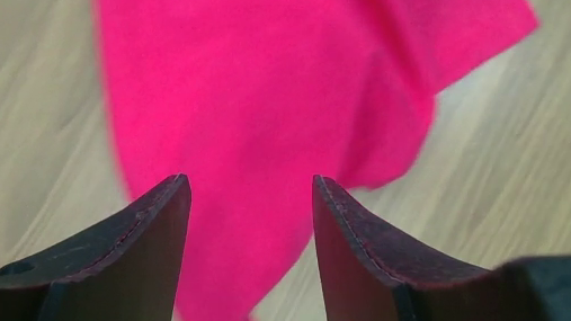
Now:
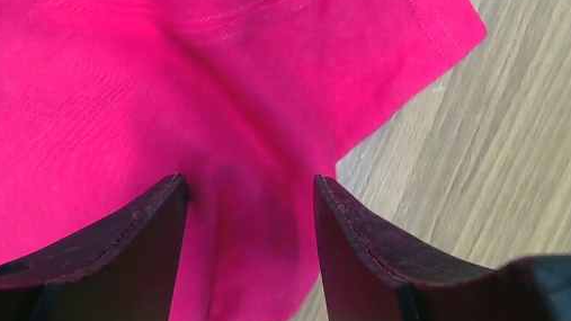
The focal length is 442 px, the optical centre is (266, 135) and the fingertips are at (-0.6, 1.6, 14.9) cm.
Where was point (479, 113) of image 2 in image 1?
[531, 81]
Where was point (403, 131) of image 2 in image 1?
[478, 86]
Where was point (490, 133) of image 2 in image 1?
[539, 97]
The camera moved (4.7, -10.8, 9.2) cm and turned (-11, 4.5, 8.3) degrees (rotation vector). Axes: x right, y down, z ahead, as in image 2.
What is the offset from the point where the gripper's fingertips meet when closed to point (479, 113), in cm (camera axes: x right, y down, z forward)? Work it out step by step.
In image 1: (531, 81)
Lens distortion: small
Without the rotation = (531, 81) rotated by (11, -4.5, -8.3) degrees = (481, -40)
Shift in y = -40 − 113 = -153 px
Pixels from centre = -40 − 135 = -175 px
Depth = (focal length × move down − pixels from centre × move ahead) ÷ shift = (442 × (-10.8) − (-175) × 9.2) ÷ (-153) = (-4773.6 − (-1610)) ÷ (-153) = -3163.6 ÷ (-153) = 20.7 cm
Right of the camera = (x − centre x) × depth ÷ focal length = (479 − 266) × 20.7 ÷ 442 = 10.0 cm
Down from the camera = (y − centre y) × depth ÷ focal length = (113 − 135) × 20.7 ÷ 442 = -1.0 cm
Offset = (right, down, depth) − fingertips = (10.0, -1.0, 20.7) − (-0.6, 1.6, 14.9) = (10.6, -2.6, 5.8) cm
Is that point where the fingertips would close? no
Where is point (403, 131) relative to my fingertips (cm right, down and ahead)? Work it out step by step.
In image 1: (478, 86)
Lens distortion: small
Without the rotation = (478, 86) rotated by (11, -4.5, -8.3) degrees = (430, -28)
Shift in y = -28 − 131 = -159 px
Pixels from centre = -28 − 135 = -163 px
Depth = (focal length × move down − pixels from centre × move ahead) ÷ shift = (442 × (-10.8) − (-163) × 9.2) ÷ (-159) = (-4773.6 − (-1499.6)) ÷ (-159) = -3274 ÷ (-159) = 20.6 cm
Right of the camera = (x − centre x) × depth ÷ focal length = (403 − 266) × 20.6 ÷ 442 = 6.4 cm
Down from the camera = (y − centre y) × depth ÷ focal length = (131 − 135) × 20.6 ÷ 442 = -0.2 cm
Offset = (right, down, depth) − fingertips = (6.4, -0.2, 20.6) − (-0.6, 1.6, 14.9) = (7.0, -1.8, 5.7) cm
Is that point where the fingertips would close? no
